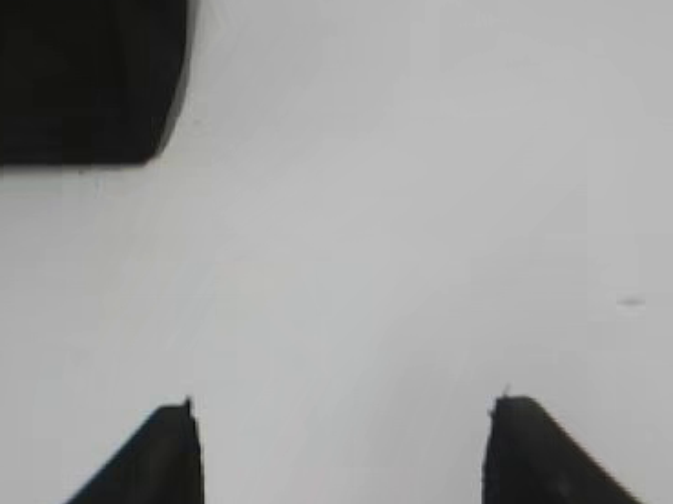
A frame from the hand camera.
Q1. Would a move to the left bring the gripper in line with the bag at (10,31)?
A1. Yep

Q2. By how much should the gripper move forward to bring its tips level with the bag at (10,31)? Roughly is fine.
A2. Roughly 11 inches

